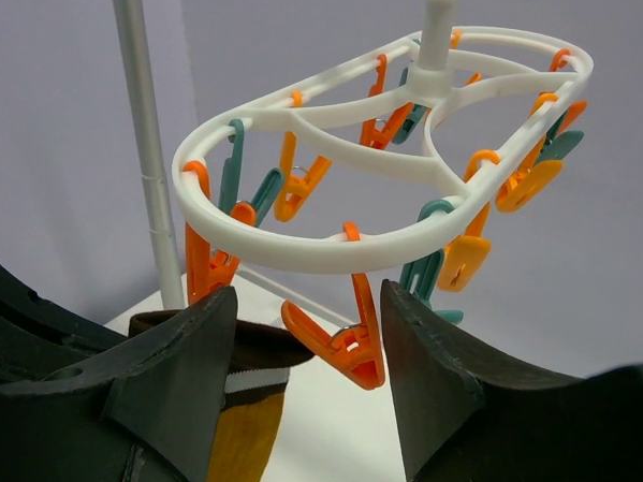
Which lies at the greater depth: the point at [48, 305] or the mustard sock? the mustard sock
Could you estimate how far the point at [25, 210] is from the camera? 51.8 centimeters
